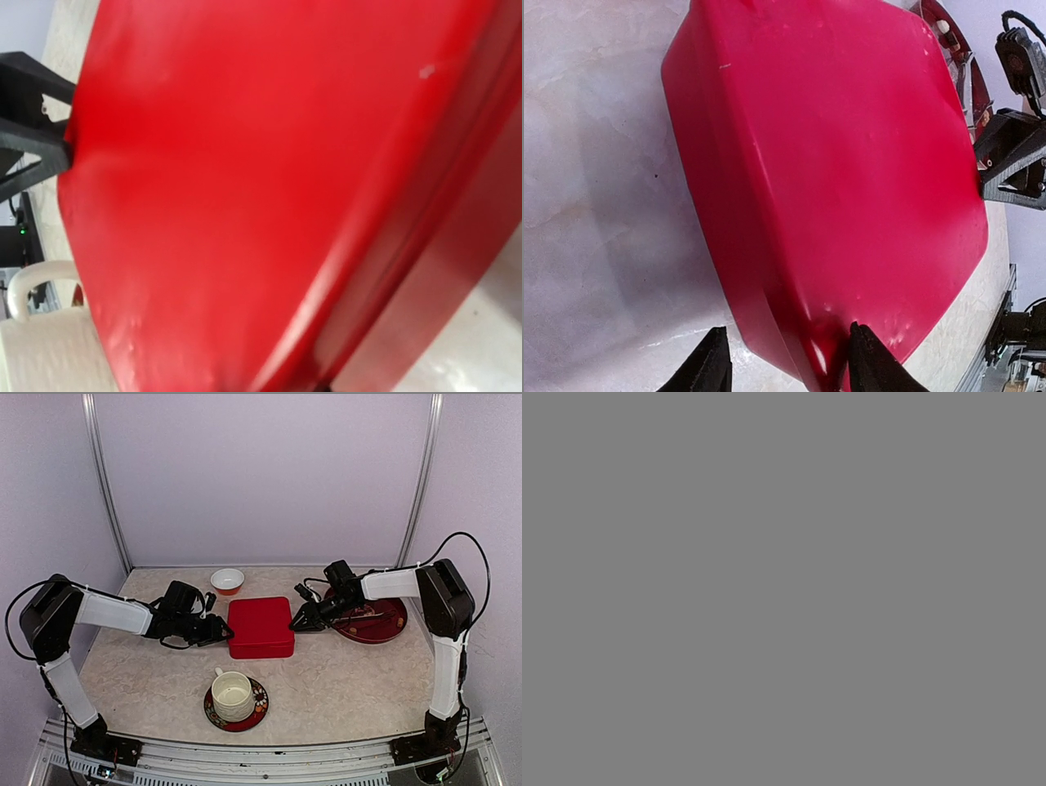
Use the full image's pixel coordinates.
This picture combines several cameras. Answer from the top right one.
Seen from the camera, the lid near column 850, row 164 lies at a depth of 100 millimeters.
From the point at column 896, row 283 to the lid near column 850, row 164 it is 52 millimeters.
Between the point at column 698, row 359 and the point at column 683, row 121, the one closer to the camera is the point at column 698, row 359.
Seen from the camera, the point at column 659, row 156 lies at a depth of 124 millimeters.
